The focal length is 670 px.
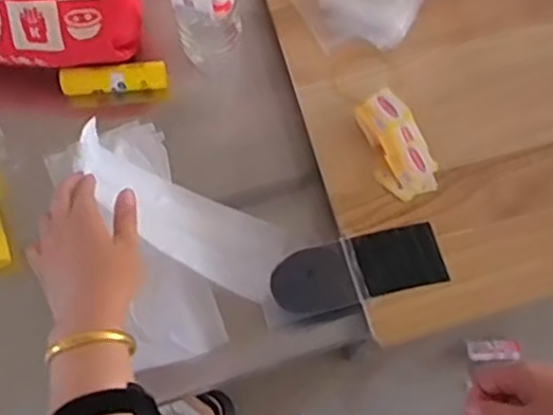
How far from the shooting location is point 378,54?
712mm

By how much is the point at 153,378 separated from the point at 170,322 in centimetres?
5.8

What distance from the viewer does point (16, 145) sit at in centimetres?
82.1

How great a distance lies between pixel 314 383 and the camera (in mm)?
1110

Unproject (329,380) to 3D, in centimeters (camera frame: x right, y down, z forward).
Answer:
(8.8, 28.9, 111.3)

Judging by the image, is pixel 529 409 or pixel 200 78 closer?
pixel 529 409

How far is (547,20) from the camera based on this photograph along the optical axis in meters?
0.726

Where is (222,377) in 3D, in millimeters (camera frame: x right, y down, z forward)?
(-55, 172, 680)

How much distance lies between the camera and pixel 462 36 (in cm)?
72.1

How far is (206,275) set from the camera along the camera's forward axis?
0.666m

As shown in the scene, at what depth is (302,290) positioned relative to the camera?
0.649 m

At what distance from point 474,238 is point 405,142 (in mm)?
119

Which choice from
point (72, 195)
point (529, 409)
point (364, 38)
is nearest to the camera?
point (529, 409)

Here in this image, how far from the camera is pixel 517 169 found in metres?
0.667

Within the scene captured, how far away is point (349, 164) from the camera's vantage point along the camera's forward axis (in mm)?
675

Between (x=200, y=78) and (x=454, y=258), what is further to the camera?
(x=200, y=78)

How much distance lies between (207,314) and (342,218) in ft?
0.547

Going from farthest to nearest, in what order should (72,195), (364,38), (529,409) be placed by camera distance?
(364,38), (72,195), (529,409)

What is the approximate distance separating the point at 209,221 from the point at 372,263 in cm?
17.6

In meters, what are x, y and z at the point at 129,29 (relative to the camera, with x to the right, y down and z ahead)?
(-0.155, -0.189, 0.714)

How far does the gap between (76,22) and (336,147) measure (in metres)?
0.293

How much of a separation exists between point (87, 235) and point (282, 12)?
34.3 centimetres

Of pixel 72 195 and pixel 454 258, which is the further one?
pixel 454 258
